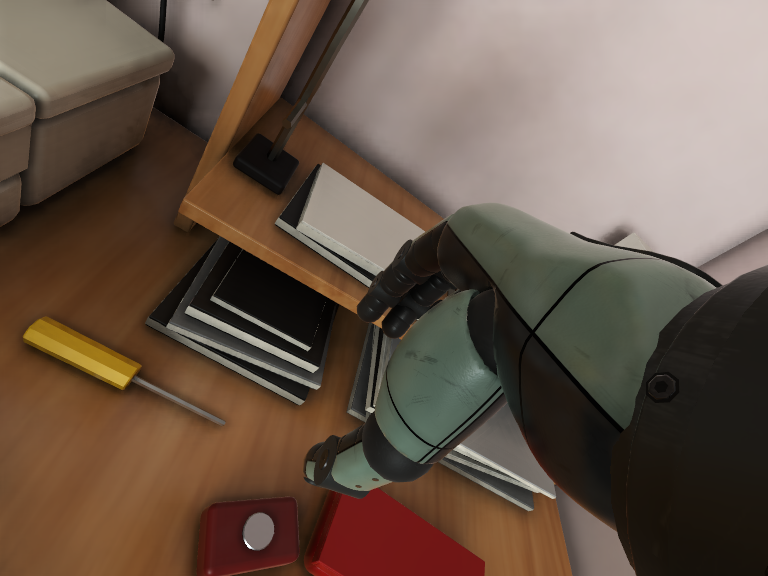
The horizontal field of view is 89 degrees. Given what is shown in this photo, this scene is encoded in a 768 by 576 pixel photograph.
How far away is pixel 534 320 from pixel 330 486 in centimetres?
9.5

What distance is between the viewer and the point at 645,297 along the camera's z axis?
61mm

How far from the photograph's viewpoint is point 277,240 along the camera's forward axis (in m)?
0.336

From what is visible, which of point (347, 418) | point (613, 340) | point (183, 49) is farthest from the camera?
point (183, 49)

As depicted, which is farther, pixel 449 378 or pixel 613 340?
pixel 449 378

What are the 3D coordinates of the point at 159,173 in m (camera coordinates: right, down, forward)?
(-0.263, -0.134, 0.454)

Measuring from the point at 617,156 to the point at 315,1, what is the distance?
413 mm

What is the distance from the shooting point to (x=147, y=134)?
0.478 m

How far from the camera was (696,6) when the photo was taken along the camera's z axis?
0.402m

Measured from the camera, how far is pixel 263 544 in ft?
0.915

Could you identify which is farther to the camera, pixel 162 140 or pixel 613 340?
pixel 162 140

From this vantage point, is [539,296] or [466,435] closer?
[539,296]

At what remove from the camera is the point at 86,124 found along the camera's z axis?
1.078ft

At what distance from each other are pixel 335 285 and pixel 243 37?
0.338 metres

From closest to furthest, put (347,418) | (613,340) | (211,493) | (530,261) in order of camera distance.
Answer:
(613,340)
(530,261)
(211,493)
(347,418)

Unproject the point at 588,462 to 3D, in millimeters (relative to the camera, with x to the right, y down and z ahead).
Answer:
(31, 26, 59)

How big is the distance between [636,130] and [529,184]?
13.7cm

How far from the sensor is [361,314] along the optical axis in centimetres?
20.4

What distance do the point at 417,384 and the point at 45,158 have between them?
0.371 m

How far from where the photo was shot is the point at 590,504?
0.199 feet

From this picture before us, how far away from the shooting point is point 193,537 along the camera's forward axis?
0.280m

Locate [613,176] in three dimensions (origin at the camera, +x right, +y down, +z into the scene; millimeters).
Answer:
(313, -152, 530)

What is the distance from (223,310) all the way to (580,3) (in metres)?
0.480
